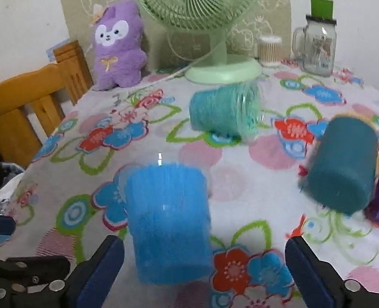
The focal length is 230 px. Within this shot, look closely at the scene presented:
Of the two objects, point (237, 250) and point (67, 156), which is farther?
point (67, 156)

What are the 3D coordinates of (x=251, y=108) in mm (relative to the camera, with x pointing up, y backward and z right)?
(58, -266, 75)

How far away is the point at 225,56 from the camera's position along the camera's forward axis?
459 millimetres

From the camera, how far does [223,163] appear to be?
25.1 cm

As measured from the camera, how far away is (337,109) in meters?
0.313

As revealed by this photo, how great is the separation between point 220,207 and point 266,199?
1.78 inches

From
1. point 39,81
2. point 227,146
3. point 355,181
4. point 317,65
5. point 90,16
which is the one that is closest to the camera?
point 355,181

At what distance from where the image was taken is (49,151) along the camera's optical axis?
1.125ft

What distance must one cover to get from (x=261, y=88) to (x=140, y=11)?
36.5cm

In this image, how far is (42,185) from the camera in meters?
0.273

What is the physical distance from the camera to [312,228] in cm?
16.8

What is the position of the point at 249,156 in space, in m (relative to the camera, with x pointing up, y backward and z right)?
(-0.002, -0.253, 0.068)

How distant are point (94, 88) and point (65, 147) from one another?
0.886 ft

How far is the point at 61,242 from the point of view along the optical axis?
7.71 inches

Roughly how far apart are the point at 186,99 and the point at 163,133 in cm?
10.8

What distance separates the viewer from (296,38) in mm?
495

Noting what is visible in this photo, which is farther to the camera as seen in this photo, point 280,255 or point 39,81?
point 39,81

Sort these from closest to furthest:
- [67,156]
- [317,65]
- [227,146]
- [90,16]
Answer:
[227,146]
[67,156]
[317,65]
[90,16]

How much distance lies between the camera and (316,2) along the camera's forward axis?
34.3 cm

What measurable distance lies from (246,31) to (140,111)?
0.359 metres

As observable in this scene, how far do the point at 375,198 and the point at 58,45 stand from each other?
29.63 inches

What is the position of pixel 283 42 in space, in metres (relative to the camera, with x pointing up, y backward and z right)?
(0.306, -0.517, 0.245)
